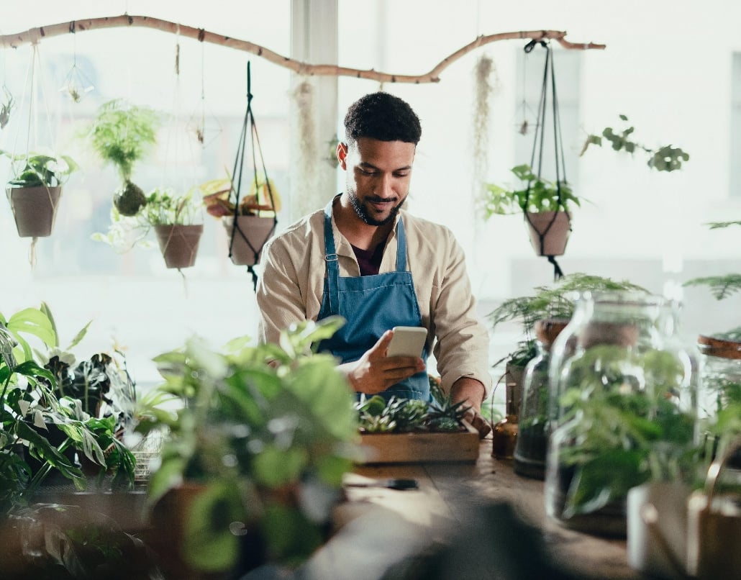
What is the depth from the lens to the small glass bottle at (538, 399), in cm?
146.0
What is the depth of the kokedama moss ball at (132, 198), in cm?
287.5
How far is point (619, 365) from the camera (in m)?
1.087
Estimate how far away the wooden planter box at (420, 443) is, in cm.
154.2
